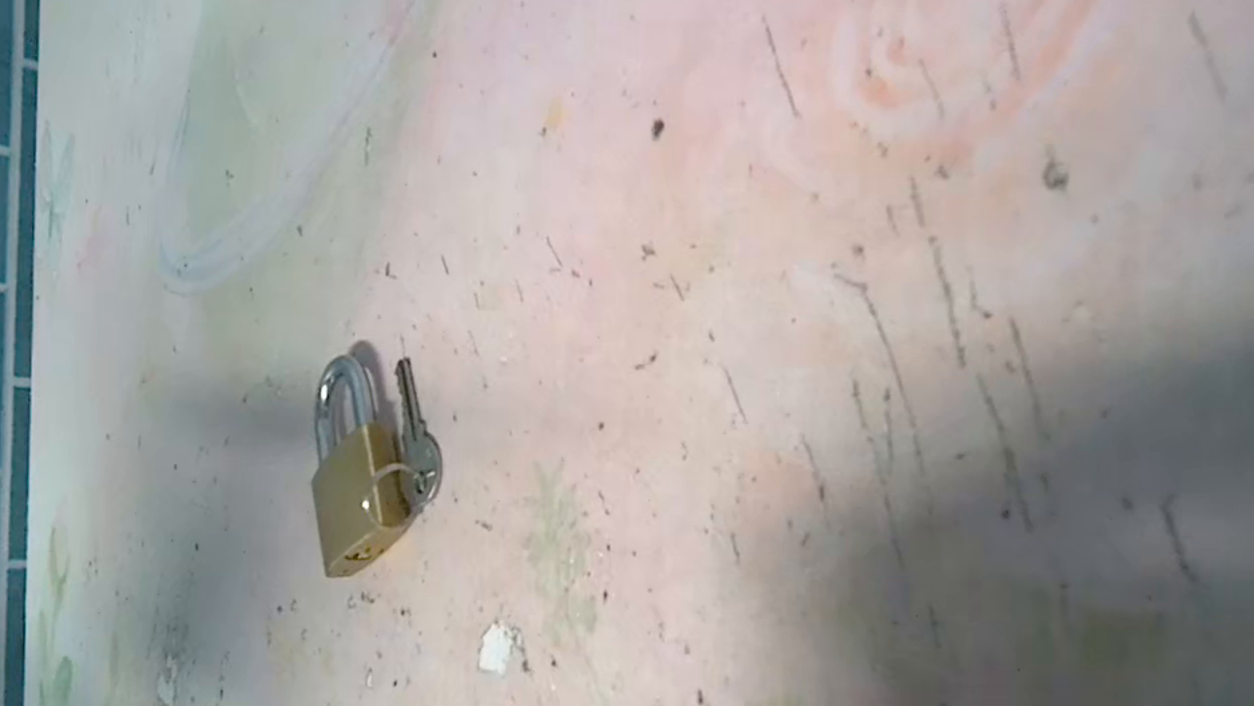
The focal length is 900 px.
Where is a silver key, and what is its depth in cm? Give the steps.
Position in the image: (416, 431)
Endpoints: (411, 365), (427, 502)
Apparent size = √((427 − 411)² + (502 − 365)²) = 138 px
Physical size ≈ 3.3 cm
Depth = focal length × physical size / apparent size = 900 × 3.3 / 138 = 21.5 cm
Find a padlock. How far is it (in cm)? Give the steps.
Position in the image: (362, 510)
Endpoints: (352, 355), (366, 563)
Apparent size = √((366 − 352)² + (563 − 355)²) = 208 px
Physical size ≈ 5.5 cm
Depth = focal length × physical size / apparent size = 900 × 5.5 / 208 = 23.8 cm
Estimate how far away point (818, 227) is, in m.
0.14
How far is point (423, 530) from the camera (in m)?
0.22
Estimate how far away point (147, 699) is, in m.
0.40
